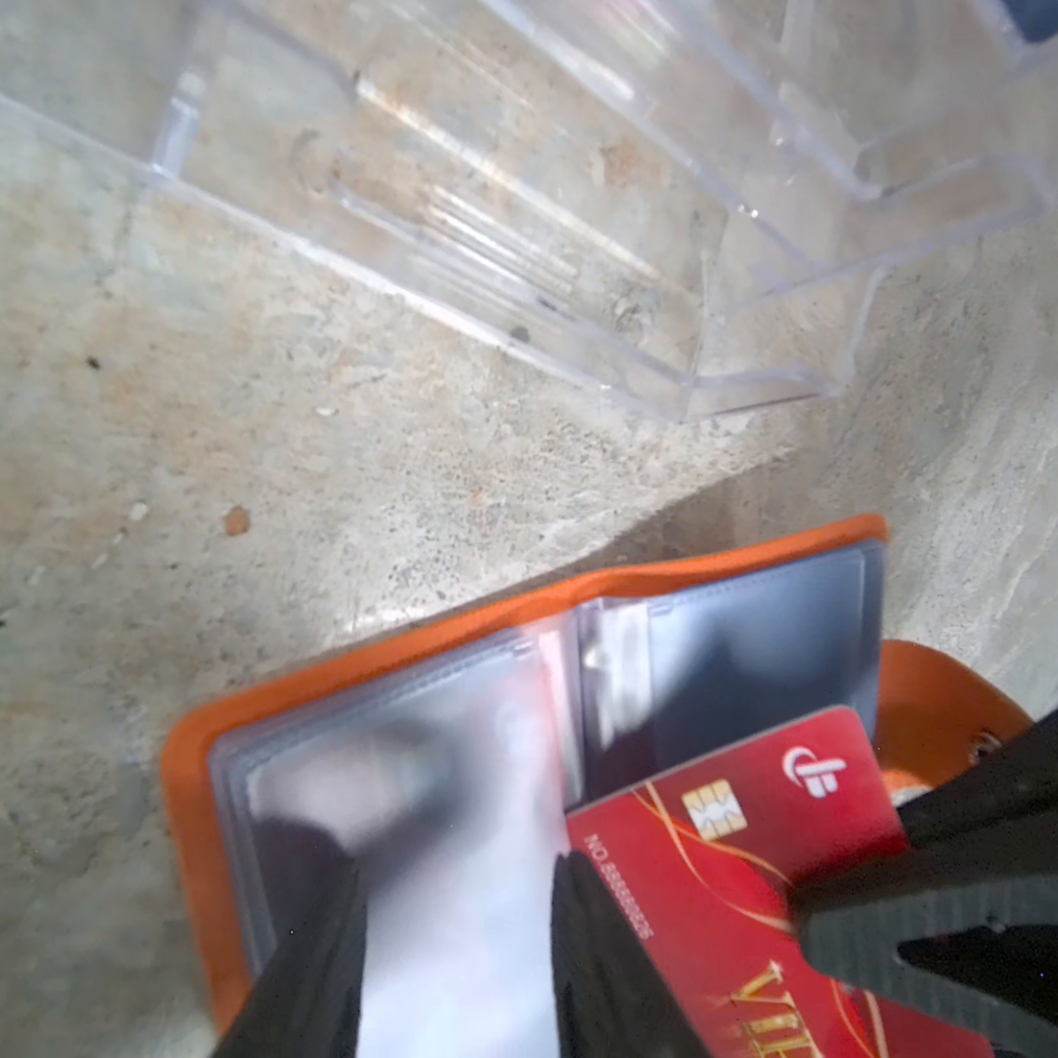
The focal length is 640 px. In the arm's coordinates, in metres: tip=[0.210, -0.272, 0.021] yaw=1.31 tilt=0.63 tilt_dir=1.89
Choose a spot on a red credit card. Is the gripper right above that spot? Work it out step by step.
Red credit card: pixel (735, 835)
Where the gripper would land: (399, 833)
Error right in the picture ~ 0.059 m
Error up in the picture ~ -0.008 m
Picture right, in the arm's axes = (cos(yaw), sin(yaw)) = (cos(1.31), sin(1.31)) = (0.258, 0.966)
Picture up, in the arm's axes = (-sin(yaw), cos(yaw)) = (-0.966, 0.258)
Move = error right * picture right + error up * picture up = 0.059 * (0.258, 0.966) + (-0.008) * (-0.966, 0.258) = (0.023, 0.055) m
New position = tip + move = (0.210, -0.272) + (0.023, 0.055) = (0.233, -0.217) m
Length of the move = sqrt(0.023**2 + 0.055**2) = 0.060 m
Lined up (within 0.02 m)? 0.060 >= 0.02, so no
